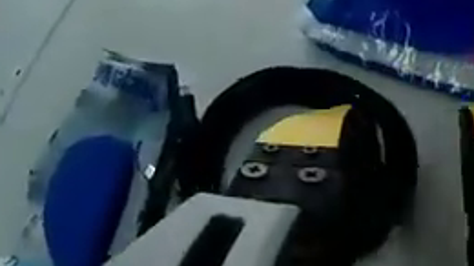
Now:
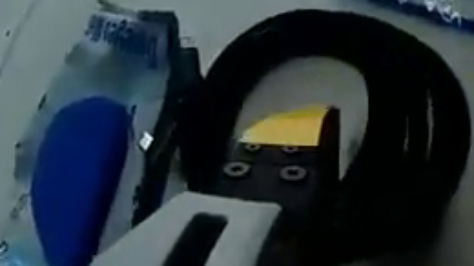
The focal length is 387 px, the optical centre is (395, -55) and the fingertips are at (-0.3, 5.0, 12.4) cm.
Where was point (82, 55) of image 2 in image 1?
[91, 99]
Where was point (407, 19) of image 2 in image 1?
[369, 75]
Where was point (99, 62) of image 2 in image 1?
[107, 105]
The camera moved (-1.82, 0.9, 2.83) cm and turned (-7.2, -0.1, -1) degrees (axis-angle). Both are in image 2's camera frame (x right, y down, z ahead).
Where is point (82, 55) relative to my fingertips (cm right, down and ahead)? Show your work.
In image 1: (91, 99)
Lens distortion: too large to triangulate
Estimated depth ≈ 17.1 cm
Right of the camera ≈ -19.1 cm
Down from the camera ≈ 6.7 cm
From the fingertips = (right, down, depth) - fingertips = (-19.1, 6.7, 17.1) - (-0.3, 5.0, 12.4) = (-18.8, 1.7, 4.7) cm
Is that point where the fingertips would close? no
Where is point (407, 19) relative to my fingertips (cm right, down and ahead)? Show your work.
In image 1: (369, 75)
Lens distortion: small
Corrected for the turn = (369, 75) rotated by (7.2, 0.1, 1) degrees = (369, 22)
Shift in x = 369 - 407 = -38 px
Pixels from centre = 369 - 395 = -26 px
Depth = (focal length × move right - pixels from centre × move ahead) / shift = (387 × (-1.82) - (-26) × 2.83) / (-38) = (-704.34 - (-73.58)) / (-38) = -630.76 / (-38) = 16.6 cm
Right of the camera = (x - centre x) × depth / focal length = (407 - 395) × 16.6 / 387 = 0.5 cm
Down from the camera = (y - centre y) × depth / focal length = (19 - (-55)) × 16.6 / 387 = 3.2 cm
From the fingertips = (right, down, depth) - fingertips = (0.5, 3.2, 16.6) - (-0.3, 5.0, 12.4) = (0.8, -1.8, 4.2) cm
Is that point where the fingertips would close? no
